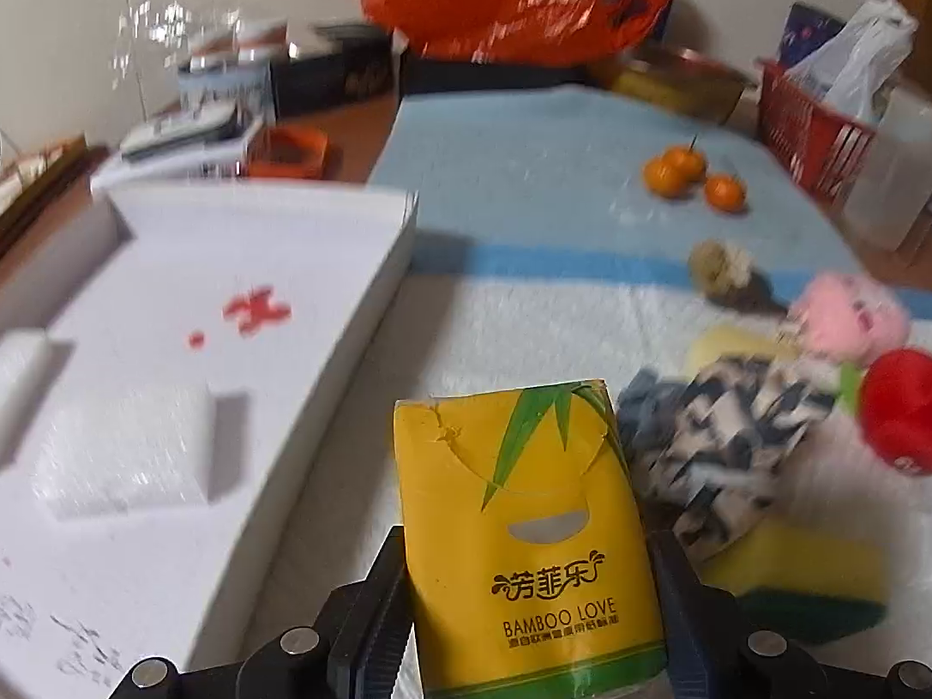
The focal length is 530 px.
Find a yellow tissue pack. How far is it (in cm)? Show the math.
Pixel: (529, 544)
Opposite edges: (407, 569), (646, 537)
Apparent span = √((646 - 407)² + (569 - 537)²) = 241 px
Physical span ≈ 4.9 cm
Depth = focal length × physical span / apparent span = 530 × 4.9 / 241 = 10.8 cm
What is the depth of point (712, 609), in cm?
8.6
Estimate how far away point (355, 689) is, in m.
0.07
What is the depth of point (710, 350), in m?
0.23
